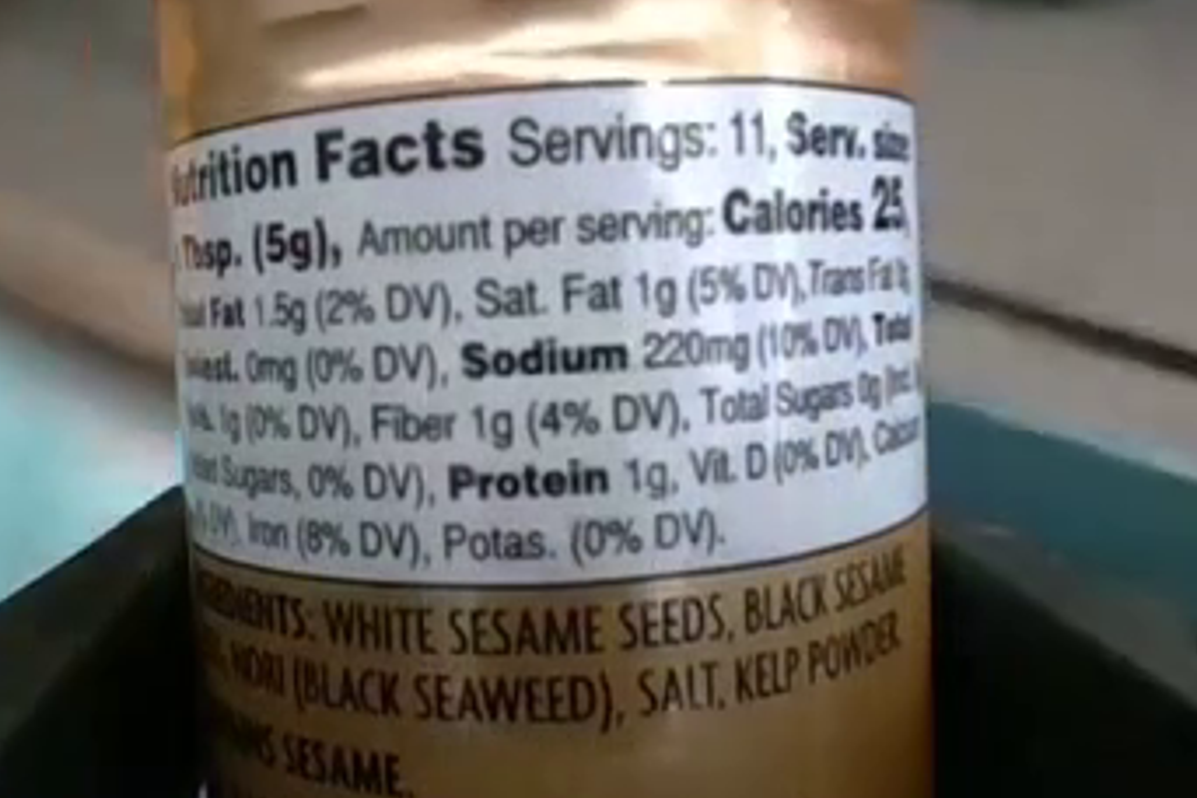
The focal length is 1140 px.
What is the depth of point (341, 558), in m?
0.073
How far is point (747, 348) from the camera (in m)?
0.072
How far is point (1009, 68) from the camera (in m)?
2.201
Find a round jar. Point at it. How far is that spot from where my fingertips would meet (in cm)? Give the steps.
Where the fingertips would meet: pixel (558, 527), depth: about 10.9 cm
Round jar: pixel (533, 334), depth: about 7.0 cm
Forward = object depth - fingertip depth = 7.0 - 10.9 = -3.9 cm
Right of the fingertips: about -0.5 cm
Down from the fingertips: about -1.8 cm
Straight-line distance = sqrt(forward^2 + right^2 + down^2) = sqrt((-3.9)^2 + (-0.5)^2 + (-1.8)^2) = 4.3 cm
